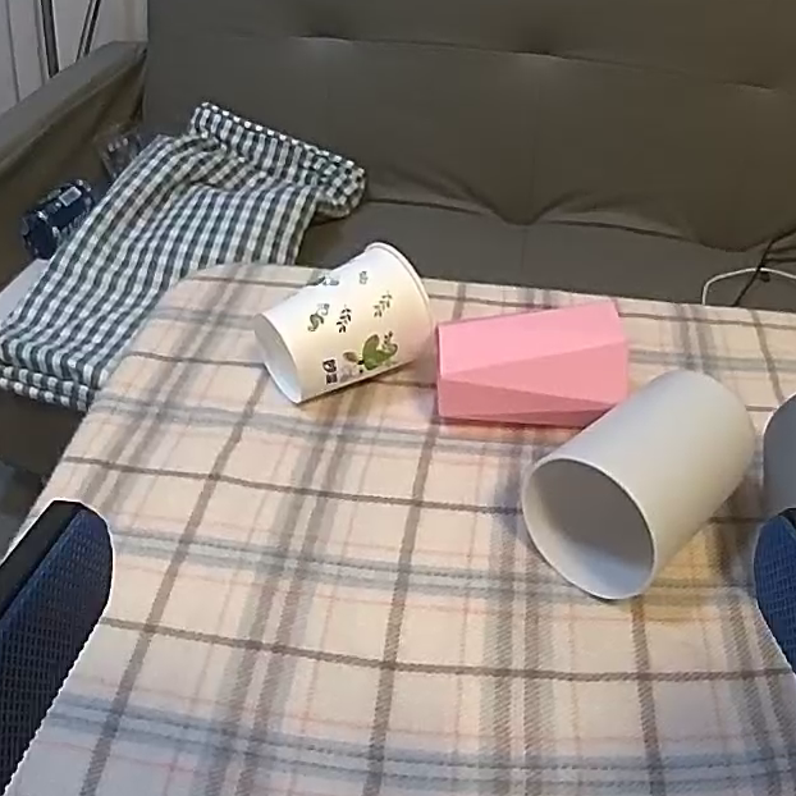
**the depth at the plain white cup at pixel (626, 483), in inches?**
about 12 inches

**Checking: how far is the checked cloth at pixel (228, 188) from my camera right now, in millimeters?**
about 976 millimeters

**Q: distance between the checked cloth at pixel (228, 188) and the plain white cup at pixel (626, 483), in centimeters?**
about 78 centimeters

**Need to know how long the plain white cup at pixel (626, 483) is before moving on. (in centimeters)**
about 11 centimeters

